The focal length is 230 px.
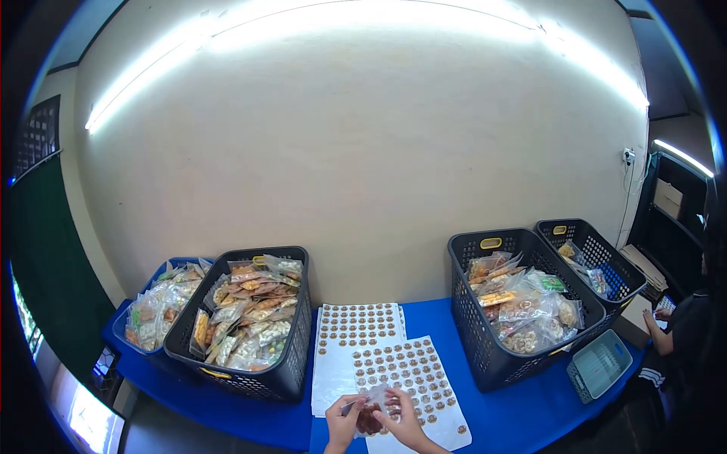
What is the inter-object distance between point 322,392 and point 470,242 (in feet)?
2.573

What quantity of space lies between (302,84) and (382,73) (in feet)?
0.880

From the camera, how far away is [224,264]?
0.837 meters

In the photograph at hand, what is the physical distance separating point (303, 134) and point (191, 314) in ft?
2.487

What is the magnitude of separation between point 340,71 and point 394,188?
1.452 feet

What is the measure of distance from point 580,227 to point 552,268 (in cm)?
46.7

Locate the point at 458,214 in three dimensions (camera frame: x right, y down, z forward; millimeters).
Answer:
(337, -58, 812)

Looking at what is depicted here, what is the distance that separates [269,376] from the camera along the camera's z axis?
0.440 m

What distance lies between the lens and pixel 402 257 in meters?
0.901

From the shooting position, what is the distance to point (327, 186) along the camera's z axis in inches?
31.03

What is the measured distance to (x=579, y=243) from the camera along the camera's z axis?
0.852 m

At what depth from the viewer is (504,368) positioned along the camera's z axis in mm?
475

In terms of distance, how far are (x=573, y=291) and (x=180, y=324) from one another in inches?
54.31

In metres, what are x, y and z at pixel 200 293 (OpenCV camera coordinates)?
(-0.631, 0.239, 0.687)

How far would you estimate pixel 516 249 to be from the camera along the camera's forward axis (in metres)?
0.873

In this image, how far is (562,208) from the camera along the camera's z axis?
0.801 meters

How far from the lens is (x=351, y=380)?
2.220 ft

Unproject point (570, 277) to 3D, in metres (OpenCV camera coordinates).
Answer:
(0.734, 0.171, 0.583)
